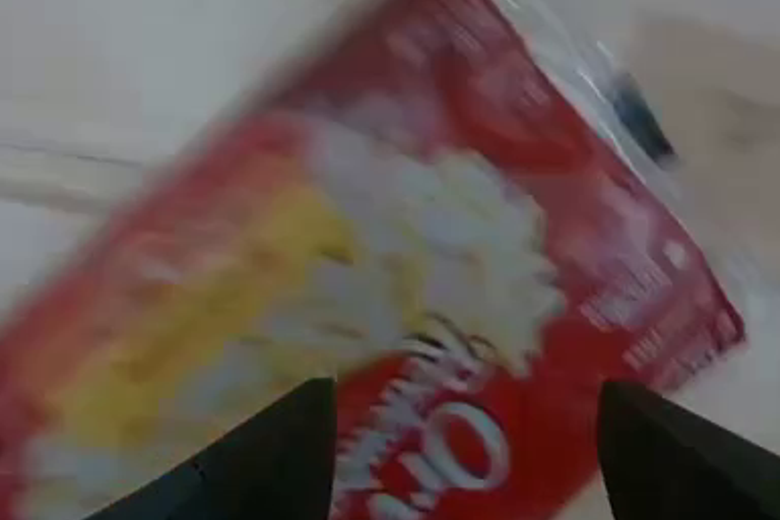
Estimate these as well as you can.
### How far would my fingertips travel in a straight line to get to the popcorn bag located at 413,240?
Approximately 1.5 in

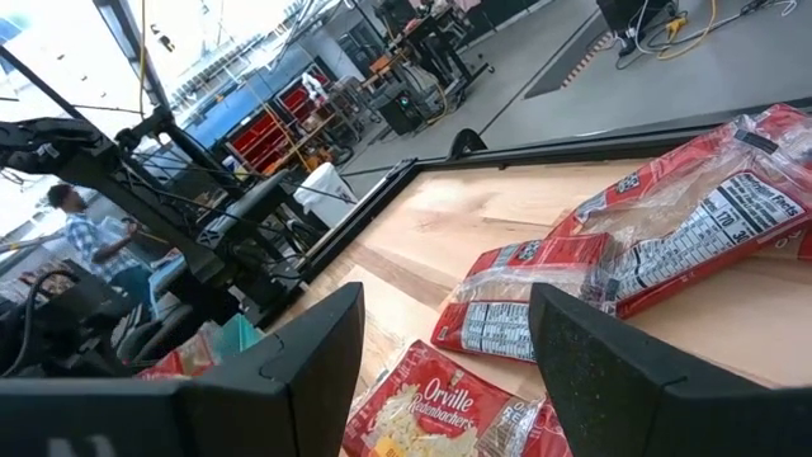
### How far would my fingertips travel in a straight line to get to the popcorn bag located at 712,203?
Approximately 5.8 in

